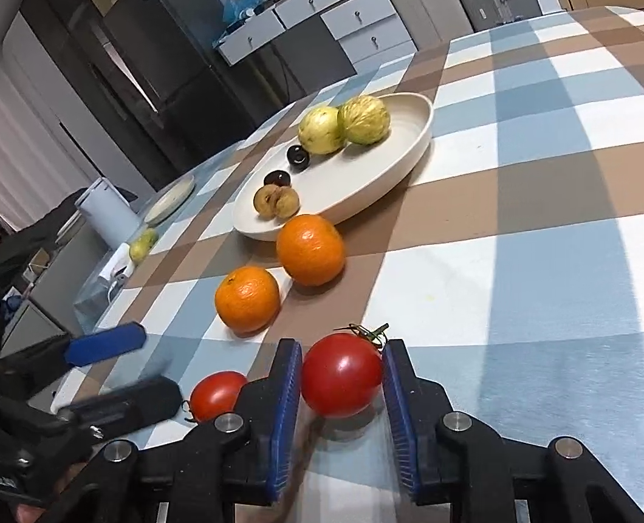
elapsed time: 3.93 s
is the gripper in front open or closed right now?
partly open, around a tomato
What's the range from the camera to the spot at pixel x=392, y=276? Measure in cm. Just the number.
20.2
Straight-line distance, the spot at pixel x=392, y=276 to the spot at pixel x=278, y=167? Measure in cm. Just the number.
23.3
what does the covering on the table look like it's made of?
it looks like woven fabric, probably a cloth tablecloth.
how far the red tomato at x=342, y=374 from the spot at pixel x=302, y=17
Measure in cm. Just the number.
198.5
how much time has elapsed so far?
3.93 seconds have elapsed.
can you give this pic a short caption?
robot gripper and fruit on a checked tablecloth
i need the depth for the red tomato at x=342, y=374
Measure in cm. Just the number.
12.1
